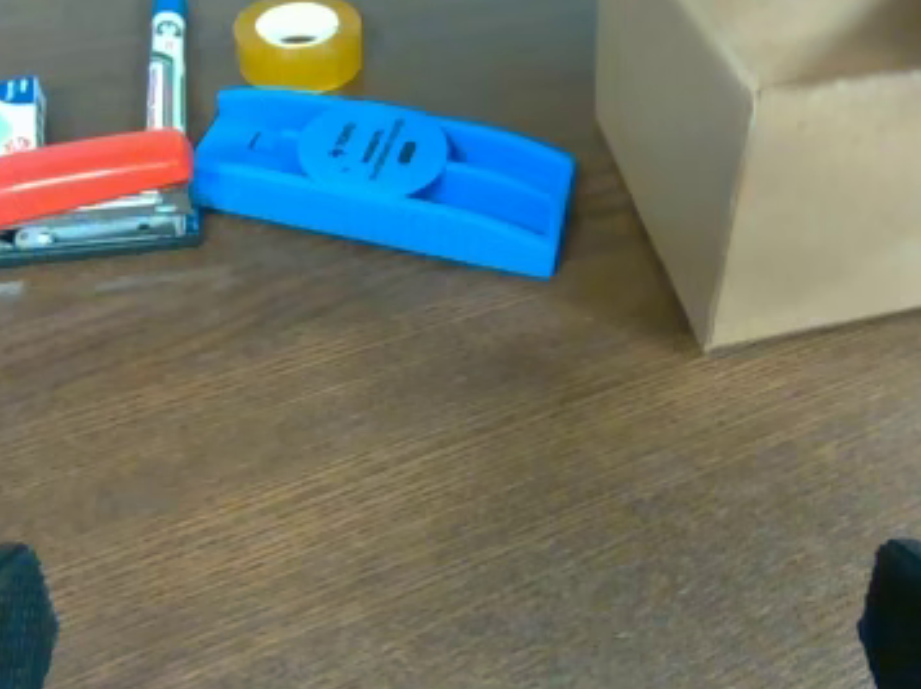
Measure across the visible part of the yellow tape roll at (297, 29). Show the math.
True span ≈ 5.2 cm
Opposite edges: (238, 42), (362, 42)
Span in the image = 362 − 238 = 124 px
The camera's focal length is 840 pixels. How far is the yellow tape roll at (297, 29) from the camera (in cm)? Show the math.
Distance = focal length × true span / span in the image = 840 × 5.2 / 124 = 35.2 cm
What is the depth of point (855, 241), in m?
0.248
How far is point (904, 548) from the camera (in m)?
0.090
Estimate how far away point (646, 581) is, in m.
0.232
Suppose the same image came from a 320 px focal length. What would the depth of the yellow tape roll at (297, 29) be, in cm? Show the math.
Distance = focal length × true span / span in the image = 320 × 5.2 / 124 = 13.4 cm
